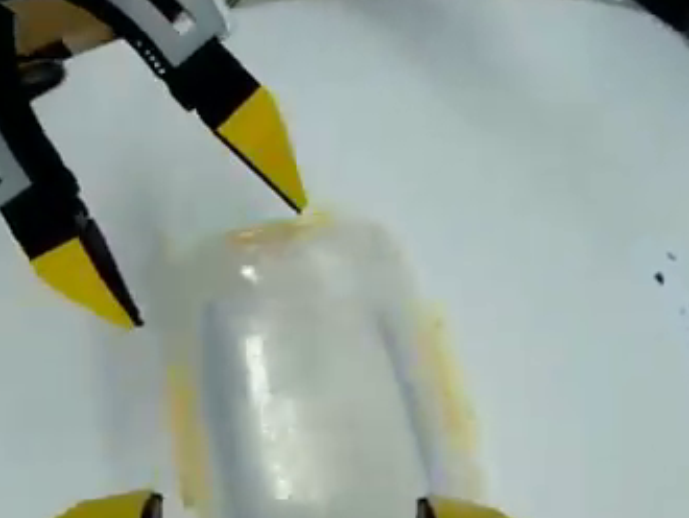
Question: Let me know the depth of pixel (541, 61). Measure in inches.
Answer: 17.7 inches.

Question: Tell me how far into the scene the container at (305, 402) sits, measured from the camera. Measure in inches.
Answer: 9.1 inches.

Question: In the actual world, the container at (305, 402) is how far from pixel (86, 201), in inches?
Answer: 9.3 inches.

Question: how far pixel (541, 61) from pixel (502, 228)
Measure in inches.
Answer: 11.3 inches.

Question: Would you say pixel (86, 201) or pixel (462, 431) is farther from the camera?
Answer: Pixel (86, 201).

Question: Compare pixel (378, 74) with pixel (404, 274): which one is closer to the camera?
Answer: Pixel (404, 274).

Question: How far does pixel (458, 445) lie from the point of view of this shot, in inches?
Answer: 8.7 inches.

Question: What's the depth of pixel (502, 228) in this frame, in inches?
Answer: 12.0 inches.

